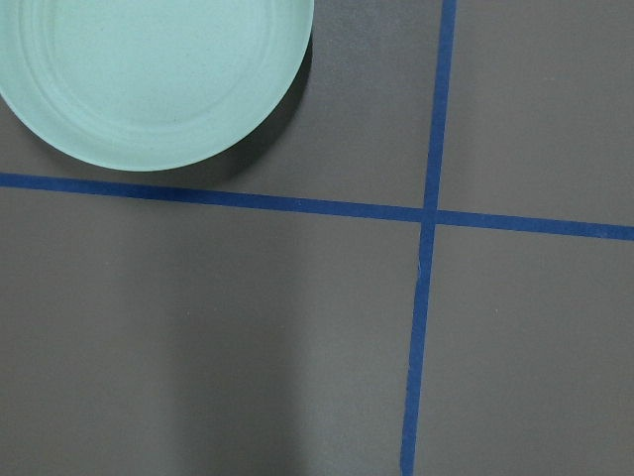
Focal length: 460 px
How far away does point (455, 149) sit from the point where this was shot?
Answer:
Roughly 0.325 metres
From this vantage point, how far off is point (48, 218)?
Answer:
Roughly 0.333 metres
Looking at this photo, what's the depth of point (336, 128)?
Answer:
Roughly 0.327 metres
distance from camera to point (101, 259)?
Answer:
Roughly 0.332 metres
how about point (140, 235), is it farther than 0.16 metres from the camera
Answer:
Yep
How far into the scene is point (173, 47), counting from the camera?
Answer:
Roughly 0.325 metres
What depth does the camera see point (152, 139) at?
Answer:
Roughly 0.320 metres
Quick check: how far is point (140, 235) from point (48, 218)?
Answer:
Roughly 0.069 metres
